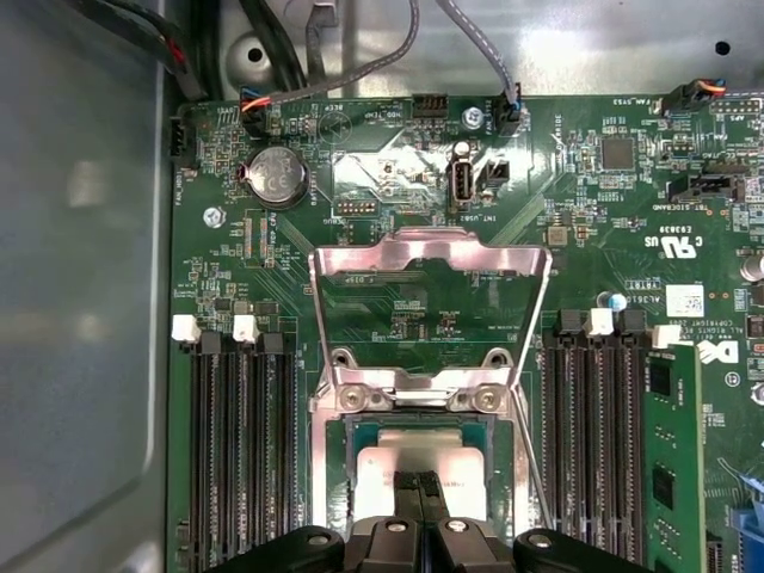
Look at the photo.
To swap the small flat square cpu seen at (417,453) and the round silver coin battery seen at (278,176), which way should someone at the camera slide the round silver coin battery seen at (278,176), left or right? Right
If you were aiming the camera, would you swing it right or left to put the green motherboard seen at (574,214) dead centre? Right
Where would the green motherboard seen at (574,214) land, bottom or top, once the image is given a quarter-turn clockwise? Bottom
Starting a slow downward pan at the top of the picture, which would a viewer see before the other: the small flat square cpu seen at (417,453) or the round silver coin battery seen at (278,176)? The round silver coin battery
